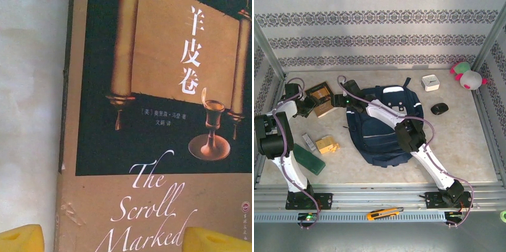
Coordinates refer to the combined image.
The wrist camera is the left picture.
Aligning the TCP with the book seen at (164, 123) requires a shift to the right.
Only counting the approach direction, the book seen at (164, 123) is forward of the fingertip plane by 6.2 centimetres.
